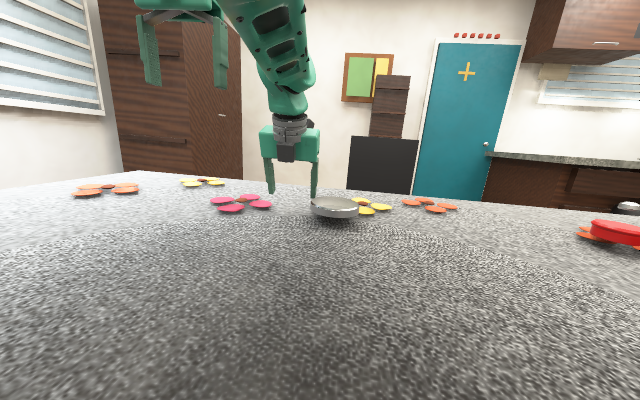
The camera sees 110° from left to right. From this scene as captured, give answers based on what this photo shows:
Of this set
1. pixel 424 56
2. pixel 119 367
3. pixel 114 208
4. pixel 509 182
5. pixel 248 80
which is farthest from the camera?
pixel 248 80

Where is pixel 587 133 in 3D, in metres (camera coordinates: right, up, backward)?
(3.342, 0.831, -2.811)

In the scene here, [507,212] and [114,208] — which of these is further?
[507,212]

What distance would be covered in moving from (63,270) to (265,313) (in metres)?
0.251

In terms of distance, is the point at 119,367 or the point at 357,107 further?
the point at 357,107

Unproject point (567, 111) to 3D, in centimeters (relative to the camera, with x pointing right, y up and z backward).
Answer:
(305.5, 109.2, -277.7)

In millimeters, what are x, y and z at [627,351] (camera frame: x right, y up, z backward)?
(283, -139, -207)

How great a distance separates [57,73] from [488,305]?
2.218 meters

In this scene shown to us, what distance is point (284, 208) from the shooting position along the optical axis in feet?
1.807

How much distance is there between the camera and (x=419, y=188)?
10.210 feet

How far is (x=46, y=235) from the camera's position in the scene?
1.115 ft

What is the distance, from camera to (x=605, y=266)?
370mm

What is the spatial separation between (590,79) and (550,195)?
1.823 meters

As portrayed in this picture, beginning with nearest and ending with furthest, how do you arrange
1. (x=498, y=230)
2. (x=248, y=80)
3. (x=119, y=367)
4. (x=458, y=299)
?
1. (x=119, y=367)
2. (x=458, y=299)
3. (x=498, y=230)
4. (x=248, y=80)

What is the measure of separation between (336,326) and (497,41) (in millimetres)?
3719

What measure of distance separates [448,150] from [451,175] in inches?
13.31

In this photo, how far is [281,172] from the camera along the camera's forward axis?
338.0cm

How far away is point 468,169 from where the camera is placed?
297.9cm

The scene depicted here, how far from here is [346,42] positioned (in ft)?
9.388

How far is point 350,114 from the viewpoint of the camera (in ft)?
10.067

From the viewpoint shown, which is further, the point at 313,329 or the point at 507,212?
the point at 507,212

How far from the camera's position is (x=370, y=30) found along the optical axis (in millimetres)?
2800

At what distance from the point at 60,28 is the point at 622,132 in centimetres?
544.2
